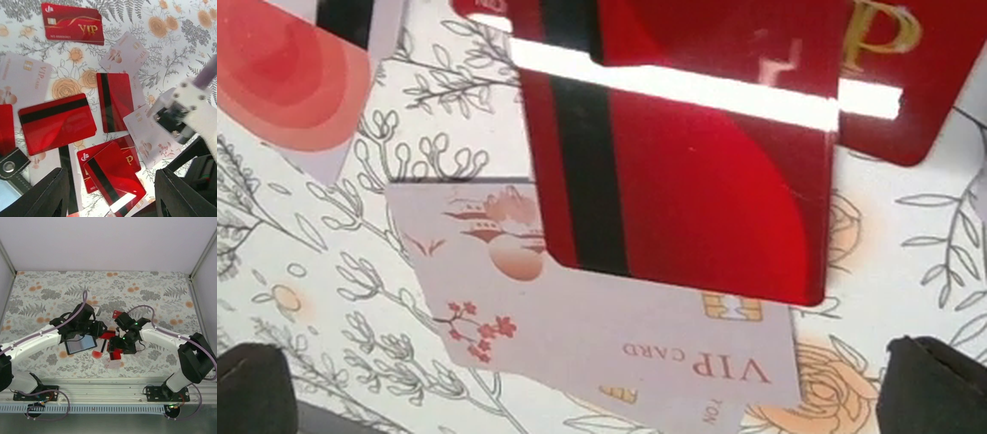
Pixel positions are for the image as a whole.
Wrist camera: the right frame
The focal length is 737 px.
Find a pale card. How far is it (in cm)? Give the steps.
Position in the image: (622, 354)
Edges: (407, 252), (793, 344)
Size in pixels = sqrt((793 - 407)**2 + (344 - 252)**2) = 397 px
Real size ~ 8.8 cm
Distance = focal length * real size / size in pixels = 737 * 8.8 / 397 = 16.3 cm
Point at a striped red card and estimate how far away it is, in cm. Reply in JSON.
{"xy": [673, 46], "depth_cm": 12.2}
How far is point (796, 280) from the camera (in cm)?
13.3
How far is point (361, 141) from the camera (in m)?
0.16
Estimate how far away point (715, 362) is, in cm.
15.3
